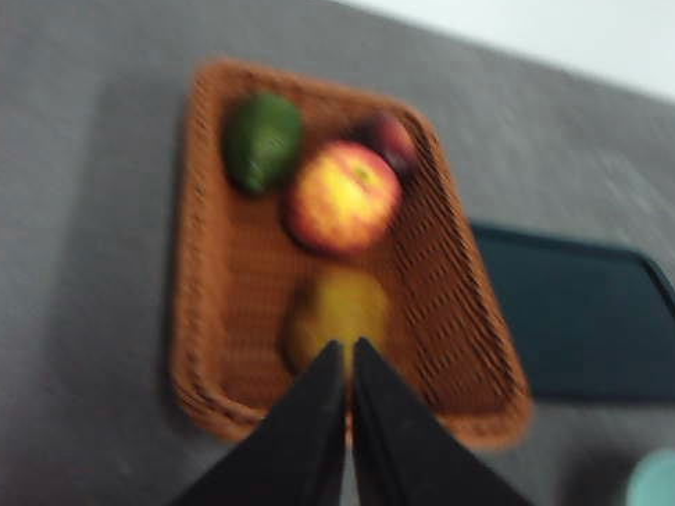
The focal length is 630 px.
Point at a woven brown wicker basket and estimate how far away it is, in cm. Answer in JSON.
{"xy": [207, 289], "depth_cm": 32.7}
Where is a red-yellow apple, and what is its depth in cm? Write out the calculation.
Position in the image: (342, 198)
Edge pixels: (319, 250), (369, 150)
Span in pixels = √((369 − 319)² + (250 − 150)²) = 112 px
Physical span ≈ 7.5 cm
Depth = focal length × physical span ÷ span in pixels = 630 × 7.5 ÷ 112 = 42.2 cm
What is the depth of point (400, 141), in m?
0.462
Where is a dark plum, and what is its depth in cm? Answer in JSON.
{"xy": [388, 136], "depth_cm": 45.8}
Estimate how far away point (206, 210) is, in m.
0.360
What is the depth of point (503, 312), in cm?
48.3
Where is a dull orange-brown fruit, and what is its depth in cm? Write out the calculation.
Position in the image: (336, 306)
Edge pixels: (286, 319), (388, 319)
Span in pixels = 388 − 286 = 102 px
Physical span ≈ 5.8 cm
Depth = focal length × physical span ÷ span in pixels = 630 × 5.8 ÷ 102 = 35.8 cm
